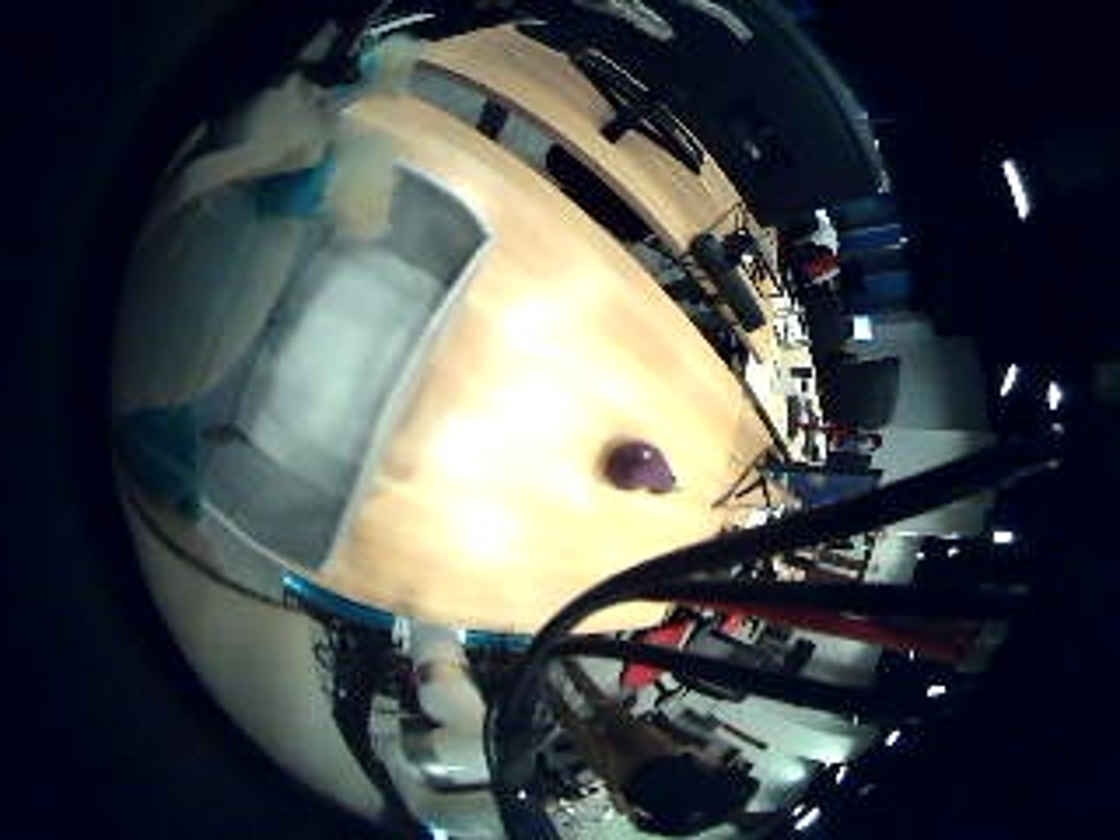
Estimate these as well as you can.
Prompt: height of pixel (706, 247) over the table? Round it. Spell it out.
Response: four inches

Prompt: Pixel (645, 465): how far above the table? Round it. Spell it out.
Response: three inches

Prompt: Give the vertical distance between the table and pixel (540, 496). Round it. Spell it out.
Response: zero inches

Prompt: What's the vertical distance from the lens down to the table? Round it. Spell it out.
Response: fifteen inches

